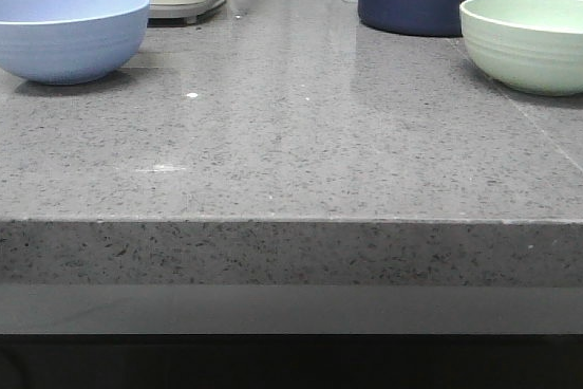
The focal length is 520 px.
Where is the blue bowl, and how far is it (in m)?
(43, 36), 0.356 m
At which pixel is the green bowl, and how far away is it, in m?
(551, 45), 0.341 m
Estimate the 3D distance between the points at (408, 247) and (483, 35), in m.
0.192
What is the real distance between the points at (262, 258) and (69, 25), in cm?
22.3
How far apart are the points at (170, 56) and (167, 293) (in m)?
0.356
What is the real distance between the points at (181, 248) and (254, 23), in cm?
68.6
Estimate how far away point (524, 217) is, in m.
0.244
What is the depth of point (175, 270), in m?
0.255
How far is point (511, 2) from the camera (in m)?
0.455
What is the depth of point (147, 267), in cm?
25.5
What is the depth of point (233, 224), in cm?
24.5
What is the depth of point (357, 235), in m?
0.247
